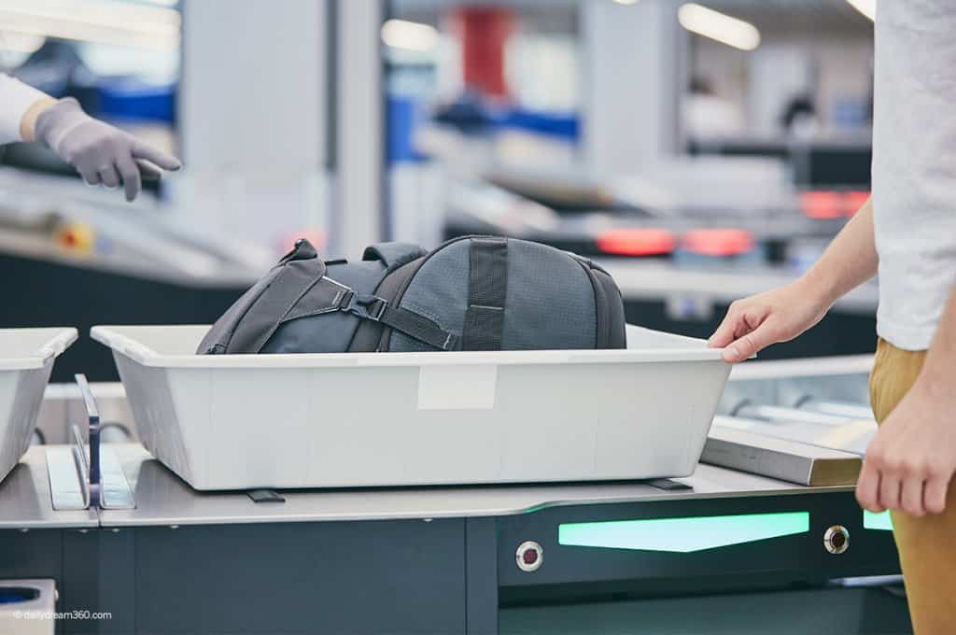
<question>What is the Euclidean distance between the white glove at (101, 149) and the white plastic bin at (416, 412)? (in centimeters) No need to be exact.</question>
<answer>64</answer>
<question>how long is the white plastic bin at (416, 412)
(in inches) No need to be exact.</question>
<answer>26</answer>
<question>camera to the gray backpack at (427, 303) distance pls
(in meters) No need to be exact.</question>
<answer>2.22</answer>
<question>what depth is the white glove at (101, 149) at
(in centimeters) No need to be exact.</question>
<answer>252</answer>
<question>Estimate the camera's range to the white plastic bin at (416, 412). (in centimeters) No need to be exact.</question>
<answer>216</answer>
